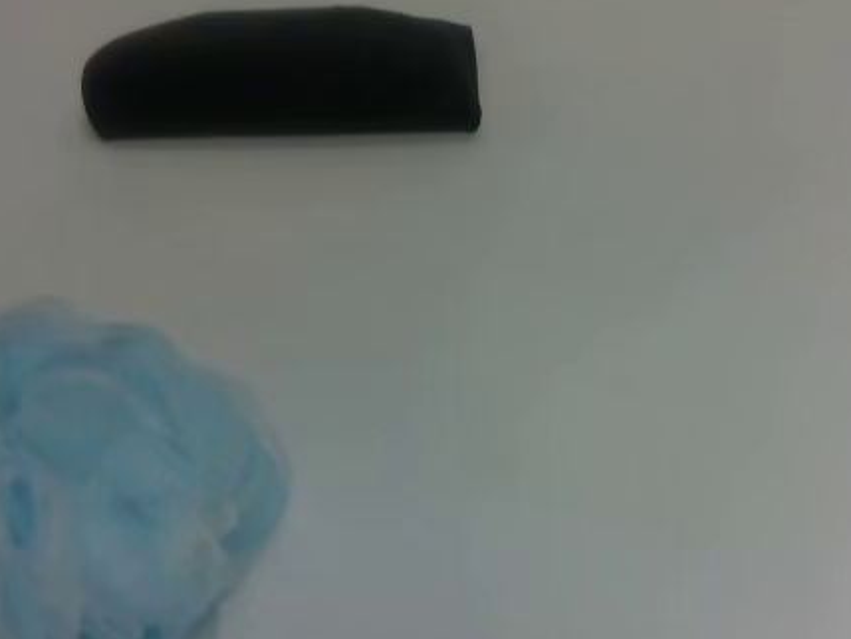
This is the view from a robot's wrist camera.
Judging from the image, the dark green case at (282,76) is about 6.7 inches long.
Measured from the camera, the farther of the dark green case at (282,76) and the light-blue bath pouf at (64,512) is the dark green case.
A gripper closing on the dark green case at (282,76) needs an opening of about 2.1 inches.
